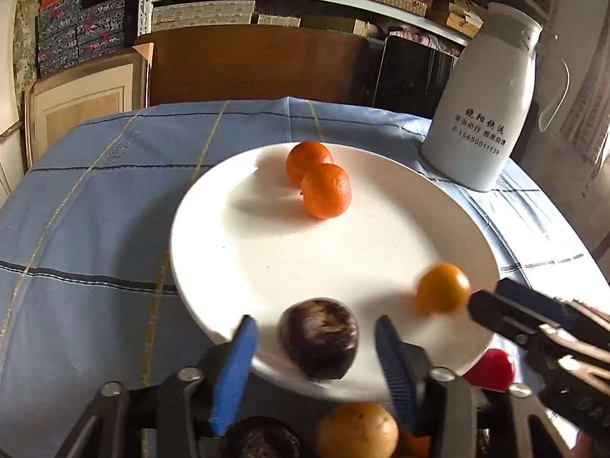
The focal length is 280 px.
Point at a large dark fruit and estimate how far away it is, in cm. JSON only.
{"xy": [317, 330], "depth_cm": 14.1}
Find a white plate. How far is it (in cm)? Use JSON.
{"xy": [247, 251], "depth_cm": 20.3}
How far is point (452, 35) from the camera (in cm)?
82.0
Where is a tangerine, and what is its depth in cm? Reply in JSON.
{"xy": [310, 153], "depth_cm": 23.9}
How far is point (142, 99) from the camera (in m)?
0.736
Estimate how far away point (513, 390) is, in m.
0.061
